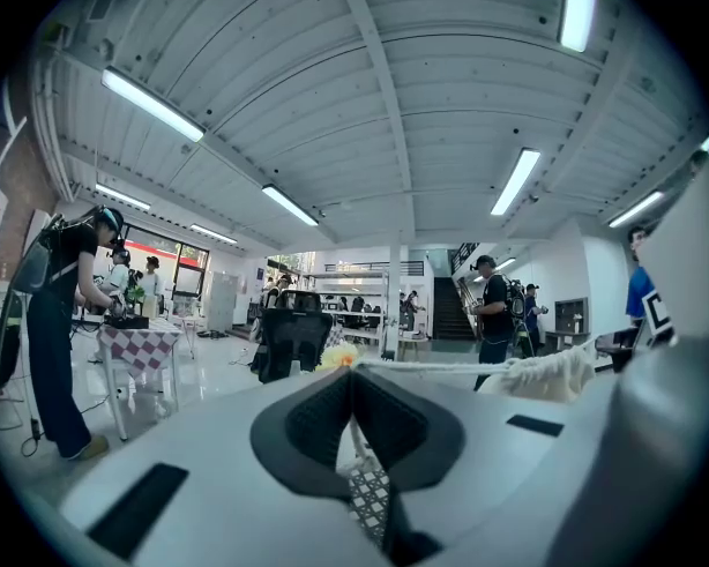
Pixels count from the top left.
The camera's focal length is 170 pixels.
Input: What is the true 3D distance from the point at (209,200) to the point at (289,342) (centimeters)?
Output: ~342.6 cm
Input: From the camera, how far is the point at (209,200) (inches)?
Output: ~102.4 in
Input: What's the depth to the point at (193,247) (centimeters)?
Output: ~387.4 cm
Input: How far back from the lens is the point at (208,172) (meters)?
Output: ~1.904 m
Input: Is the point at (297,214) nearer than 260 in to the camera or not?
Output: yes
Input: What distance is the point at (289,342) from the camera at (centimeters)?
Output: ~120.1 cm
